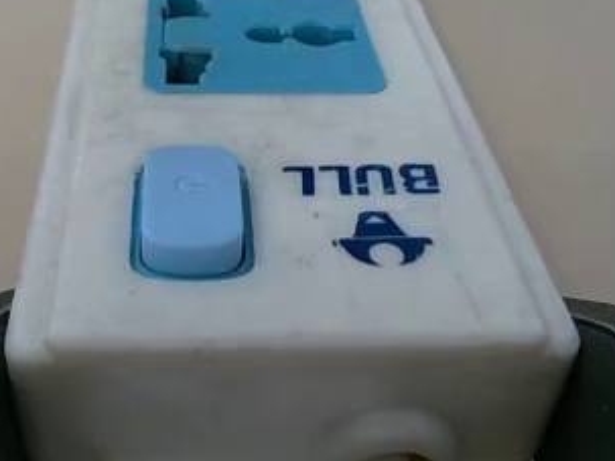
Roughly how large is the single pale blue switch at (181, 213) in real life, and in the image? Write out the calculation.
Actual size: about 1.2 cm
Opposite edges: (132, 213), (248, 213)
Size in the image = 248 - 132 = 116 px
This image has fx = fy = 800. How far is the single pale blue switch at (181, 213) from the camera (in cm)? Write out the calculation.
Distance = focal length * actual size / size in the image = 800 * 1.2 / 116 = 8.3 cm
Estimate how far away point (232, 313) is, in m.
0.076
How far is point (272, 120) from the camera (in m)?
0.102
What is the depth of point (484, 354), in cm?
7.5
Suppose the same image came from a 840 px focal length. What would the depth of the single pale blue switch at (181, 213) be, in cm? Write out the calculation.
Distance = focal length * actual size / size in the image = 840 * 1.2 / 116 = 8.7 cm
